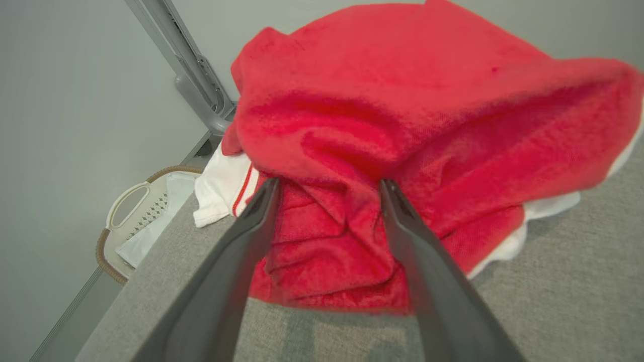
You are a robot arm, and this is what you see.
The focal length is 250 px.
depth check: the grey frame leg located at <196, 75> vs point <91, 170>, which is farther

grey frame leg located at <196, 75>

depth check: point <100, 31> vs point <123, 300>, which is farther

point <100, 31>

depth check: point <114, 310> vs point <94, 217>, which is farther

point <94, 217>

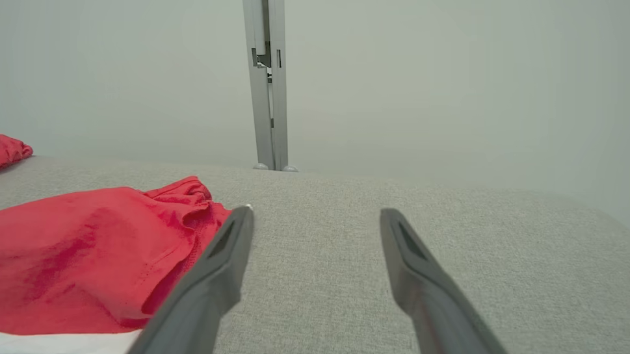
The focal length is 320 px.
depth check: point <525, 299> vs point <540, 154>, which is farther

point <540, 154>

depth check: point <490, 278> vs point <249, 319>, which is farther

point <490, 278>

depth check: the shorts located at <51, 257> vs point <383, 126>, which is farther

point <383, 126>

